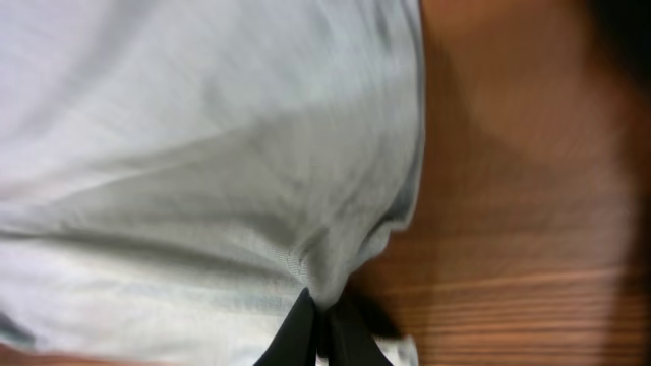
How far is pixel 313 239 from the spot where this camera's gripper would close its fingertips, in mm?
90

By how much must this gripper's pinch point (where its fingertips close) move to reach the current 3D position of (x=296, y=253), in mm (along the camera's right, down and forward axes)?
(-15, 6, 94)

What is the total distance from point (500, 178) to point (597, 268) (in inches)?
2.31

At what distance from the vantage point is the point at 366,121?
162 mm

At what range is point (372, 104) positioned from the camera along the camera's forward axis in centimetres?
16.0

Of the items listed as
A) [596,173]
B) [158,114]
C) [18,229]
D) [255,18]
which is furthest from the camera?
[18,229]

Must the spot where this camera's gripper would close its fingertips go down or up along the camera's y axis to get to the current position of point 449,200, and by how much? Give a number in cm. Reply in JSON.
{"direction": "up", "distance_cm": 2.6}

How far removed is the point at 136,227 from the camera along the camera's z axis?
0.727 ft

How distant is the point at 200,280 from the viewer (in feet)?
0.703

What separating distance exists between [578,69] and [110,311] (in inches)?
12.96

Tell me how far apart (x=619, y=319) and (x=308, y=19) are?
0.200m

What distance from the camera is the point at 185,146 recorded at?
197 mm

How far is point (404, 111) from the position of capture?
156mm

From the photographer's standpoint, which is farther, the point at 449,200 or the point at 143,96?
the point at 143,96

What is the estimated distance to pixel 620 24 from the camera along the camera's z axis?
12.1cm

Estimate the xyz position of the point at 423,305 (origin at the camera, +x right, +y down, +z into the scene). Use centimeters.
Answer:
(5.5, 6.7, 17.8)

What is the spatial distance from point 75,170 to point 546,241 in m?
0.288

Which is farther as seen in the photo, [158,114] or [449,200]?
[158,114]

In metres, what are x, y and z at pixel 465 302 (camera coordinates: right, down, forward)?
(0.074, 0.063, 0.171)

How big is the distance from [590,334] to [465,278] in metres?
0.060

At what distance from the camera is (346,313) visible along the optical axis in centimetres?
7.7

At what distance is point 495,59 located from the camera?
14.2cm

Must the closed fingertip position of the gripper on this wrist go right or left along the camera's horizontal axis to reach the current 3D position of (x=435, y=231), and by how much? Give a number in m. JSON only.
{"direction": "right", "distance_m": 0.058}

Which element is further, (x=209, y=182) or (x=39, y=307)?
(x=39, y=307)

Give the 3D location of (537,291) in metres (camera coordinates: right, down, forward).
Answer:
(0.104, 0.053, 0.158)

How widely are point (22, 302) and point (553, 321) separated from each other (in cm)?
39.9

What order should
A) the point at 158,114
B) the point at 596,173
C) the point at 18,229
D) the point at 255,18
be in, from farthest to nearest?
the point at 18,229 → the point at 158,114 → the point at 255,18 → the point at 596,173
